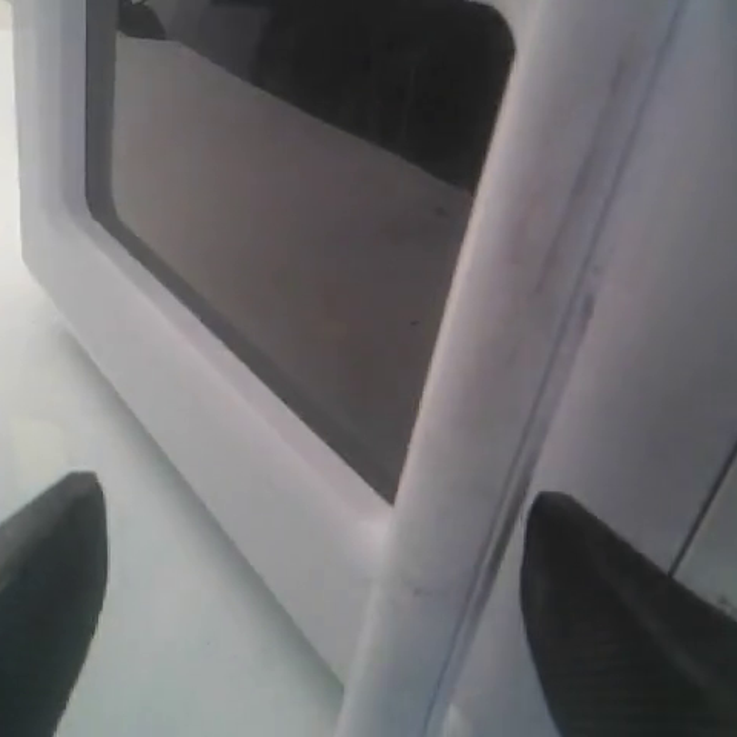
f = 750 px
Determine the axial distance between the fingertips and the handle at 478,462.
about 0.015 metres
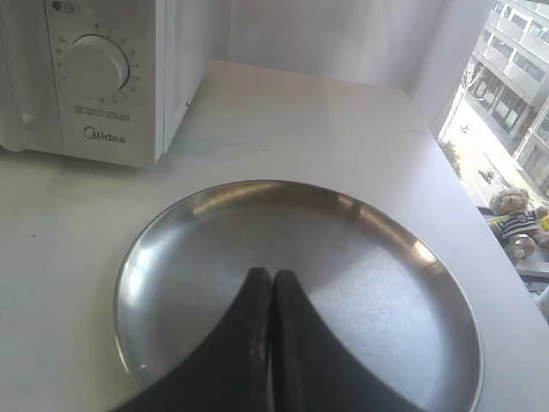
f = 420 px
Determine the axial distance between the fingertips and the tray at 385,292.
about 0.191 metres
